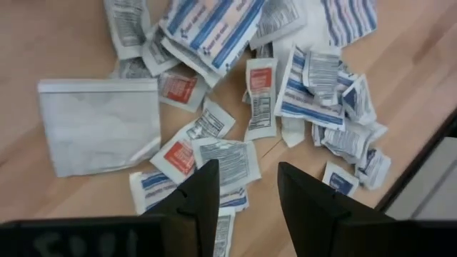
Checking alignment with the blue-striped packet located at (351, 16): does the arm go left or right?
From what I can see, right.
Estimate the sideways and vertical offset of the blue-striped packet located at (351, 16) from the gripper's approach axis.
It's 0.101 metres right and 0.082 metres up in the gripper's frame.
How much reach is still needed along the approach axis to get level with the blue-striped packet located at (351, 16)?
Approx. 0.138 metres.
